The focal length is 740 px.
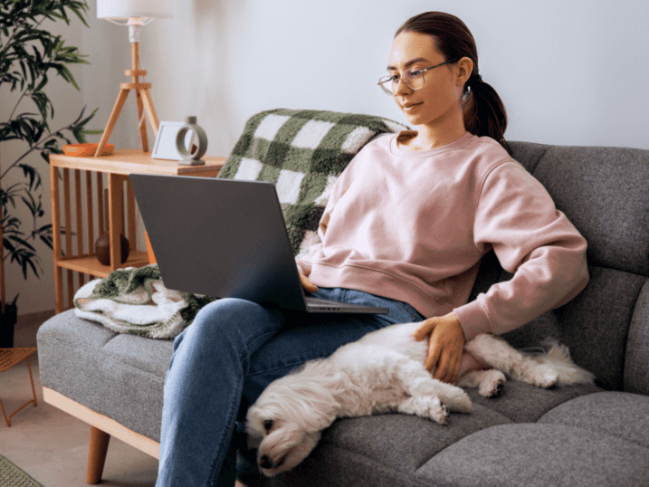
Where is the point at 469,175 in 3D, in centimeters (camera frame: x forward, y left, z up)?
(155, -30, 14)

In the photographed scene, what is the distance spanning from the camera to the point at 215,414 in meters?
1.24

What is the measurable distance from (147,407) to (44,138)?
77.6 inches

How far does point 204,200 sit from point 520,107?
1081 millimetres

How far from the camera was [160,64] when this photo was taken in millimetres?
3253

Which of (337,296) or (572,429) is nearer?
(572,429)

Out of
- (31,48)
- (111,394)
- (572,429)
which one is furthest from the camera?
(31,48)

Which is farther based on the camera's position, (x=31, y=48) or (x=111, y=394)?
(x=31, y=48)

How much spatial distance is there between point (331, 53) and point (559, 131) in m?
0.89

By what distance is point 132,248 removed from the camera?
3.39 m

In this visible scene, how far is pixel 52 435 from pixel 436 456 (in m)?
1.52

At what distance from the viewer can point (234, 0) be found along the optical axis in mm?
2868

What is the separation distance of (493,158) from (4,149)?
254cm

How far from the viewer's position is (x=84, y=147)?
2.79m

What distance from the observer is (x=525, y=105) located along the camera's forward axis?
6.62 feet

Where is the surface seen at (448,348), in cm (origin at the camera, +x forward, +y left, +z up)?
(137, -23, -19)

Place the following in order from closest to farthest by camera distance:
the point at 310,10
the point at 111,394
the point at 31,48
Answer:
the point at 111,394 < the point at 310,10 < the point at 31,48

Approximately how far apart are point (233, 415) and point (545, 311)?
2.16 ft

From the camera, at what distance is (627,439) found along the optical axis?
117 centimetres

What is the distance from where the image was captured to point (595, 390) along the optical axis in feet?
4.70

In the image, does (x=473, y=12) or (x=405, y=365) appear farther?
(x=473, y=12)

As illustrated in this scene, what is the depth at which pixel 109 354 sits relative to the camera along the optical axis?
1692 mm

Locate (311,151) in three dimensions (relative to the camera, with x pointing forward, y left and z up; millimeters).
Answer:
(2010, 35, 249)
